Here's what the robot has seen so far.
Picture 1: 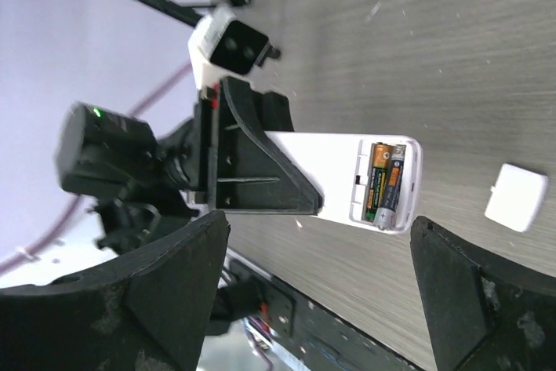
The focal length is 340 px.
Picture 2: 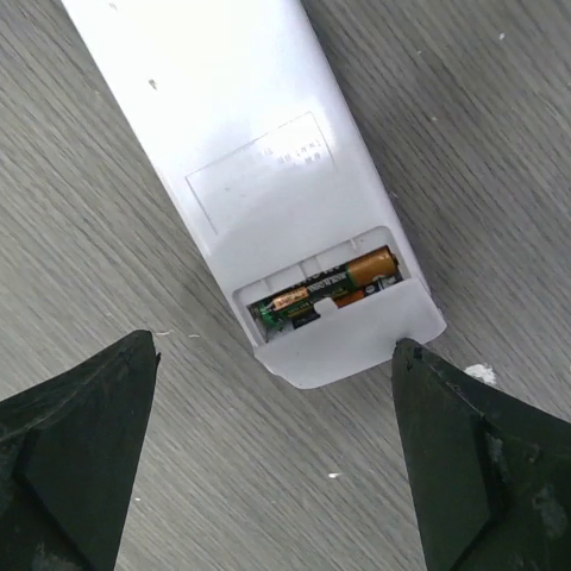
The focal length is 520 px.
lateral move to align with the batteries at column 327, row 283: 1.6 centimeters right.
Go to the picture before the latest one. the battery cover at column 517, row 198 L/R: Right.
